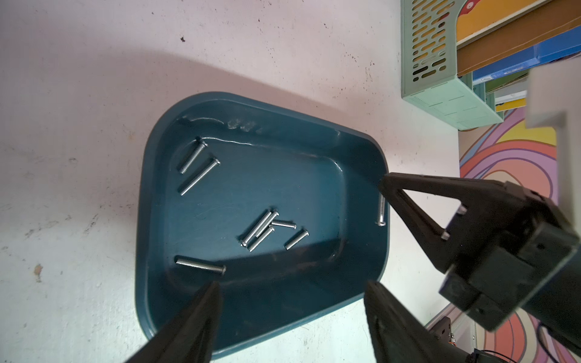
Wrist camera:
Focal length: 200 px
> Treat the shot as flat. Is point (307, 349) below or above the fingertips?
Below
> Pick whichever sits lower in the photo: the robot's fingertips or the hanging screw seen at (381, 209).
The robot's fingertips
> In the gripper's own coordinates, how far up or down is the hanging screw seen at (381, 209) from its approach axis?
Down 5.4 cm
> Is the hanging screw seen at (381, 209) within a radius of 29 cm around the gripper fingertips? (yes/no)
Yes
